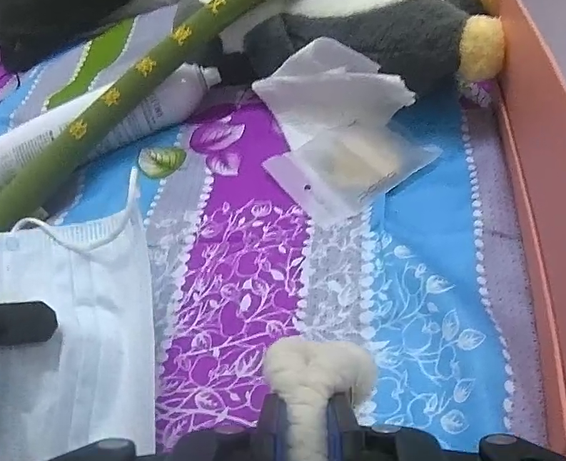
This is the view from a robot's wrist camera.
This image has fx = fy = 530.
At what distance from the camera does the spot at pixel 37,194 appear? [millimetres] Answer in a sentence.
That's 403mm.

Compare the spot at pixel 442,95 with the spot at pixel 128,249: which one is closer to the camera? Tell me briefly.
the spot at pixel 128,249

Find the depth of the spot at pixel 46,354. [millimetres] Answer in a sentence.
The depth is 237mm.

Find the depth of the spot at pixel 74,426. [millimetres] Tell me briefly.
Roughly 228mm.

